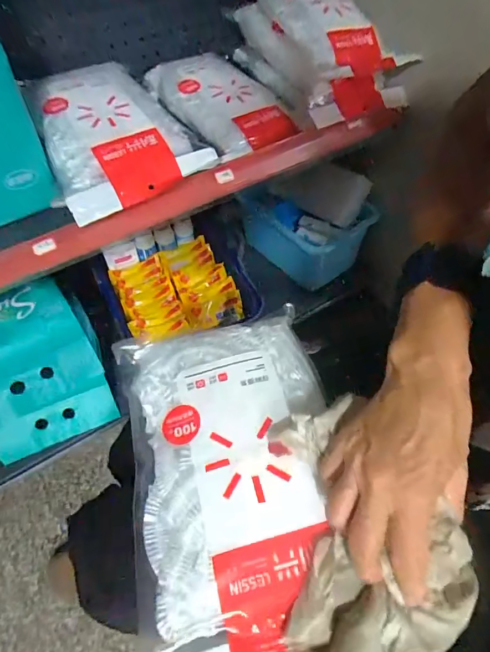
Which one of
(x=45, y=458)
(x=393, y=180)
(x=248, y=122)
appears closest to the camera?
(x=248, y=122)

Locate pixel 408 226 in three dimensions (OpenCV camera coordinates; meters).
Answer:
(0.313, -0.191, 0.784)

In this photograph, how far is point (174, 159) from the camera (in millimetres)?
506

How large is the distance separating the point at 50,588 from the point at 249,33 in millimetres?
956

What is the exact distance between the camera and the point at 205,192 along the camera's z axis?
0.538 m

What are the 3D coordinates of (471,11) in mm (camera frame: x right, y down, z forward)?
(318, -441, 576)

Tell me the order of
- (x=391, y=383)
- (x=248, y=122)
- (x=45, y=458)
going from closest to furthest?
(x=391, y=383), (x=248, y=122), (x=45, y=458)

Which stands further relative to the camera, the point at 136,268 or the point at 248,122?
the point at 136,268

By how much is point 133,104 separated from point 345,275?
1.636ft

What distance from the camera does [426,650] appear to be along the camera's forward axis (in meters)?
0.254

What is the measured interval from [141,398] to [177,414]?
0.042 meters

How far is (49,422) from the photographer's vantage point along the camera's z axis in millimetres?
675

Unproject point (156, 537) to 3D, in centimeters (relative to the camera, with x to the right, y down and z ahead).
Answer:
(-6.6, 15.7, 30.4)

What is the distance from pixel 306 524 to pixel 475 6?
711 mm

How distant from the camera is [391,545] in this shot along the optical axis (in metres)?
0.259

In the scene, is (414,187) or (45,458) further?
(414,187)

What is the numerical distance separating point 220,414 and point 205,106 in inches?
18.76

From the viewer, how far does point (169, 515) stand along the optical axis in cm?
30.9

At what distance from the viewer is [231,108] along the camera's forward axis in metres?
0.604

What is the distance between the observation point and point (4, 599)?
67.5 centimetres

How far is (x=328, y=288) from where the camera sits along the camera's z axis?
2.797 ft

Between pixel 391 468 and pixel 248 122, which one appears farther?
pixel 248 122

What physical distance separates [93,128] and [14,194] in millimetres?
125
